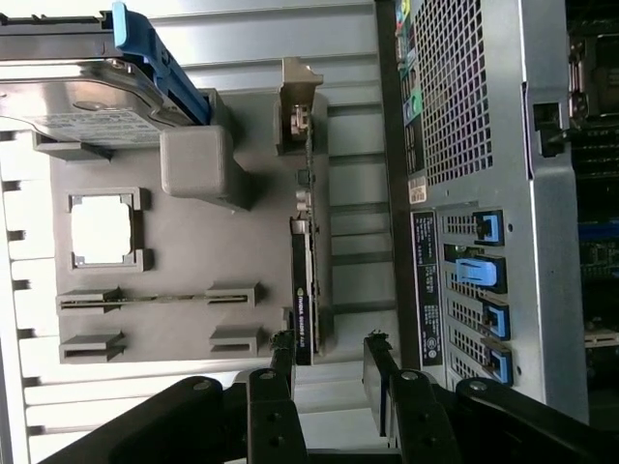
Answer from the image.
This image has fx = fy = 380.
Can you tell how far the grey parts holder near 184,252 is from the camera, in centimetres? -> 29.8
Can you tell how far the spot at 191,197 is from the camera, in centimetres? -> 16.6
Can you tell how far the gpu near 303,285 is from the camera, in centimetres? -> 22.7
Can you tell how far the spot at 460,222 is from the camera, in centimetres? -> 25.3
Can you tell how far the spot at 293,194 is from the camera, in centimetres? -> 29.8
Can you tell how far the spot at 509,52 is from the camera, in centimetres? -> 14.4
